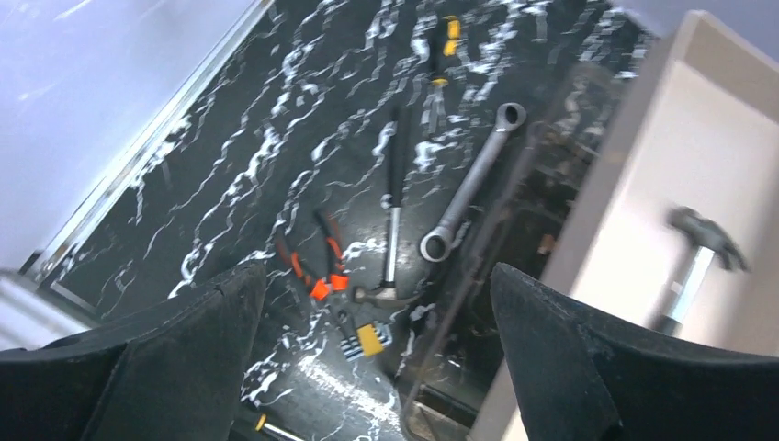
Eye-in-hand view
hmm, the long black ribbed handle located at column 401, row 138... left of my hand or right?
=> right
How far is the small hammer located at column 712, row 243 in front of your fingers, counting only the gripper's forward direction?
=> 101 mm
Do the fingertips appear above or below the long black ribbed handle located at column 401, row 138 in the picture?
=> below
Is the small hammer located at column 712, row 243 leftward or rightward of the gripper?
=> right
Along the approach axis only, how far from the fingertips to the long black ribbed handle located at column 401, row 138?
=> 311 mm
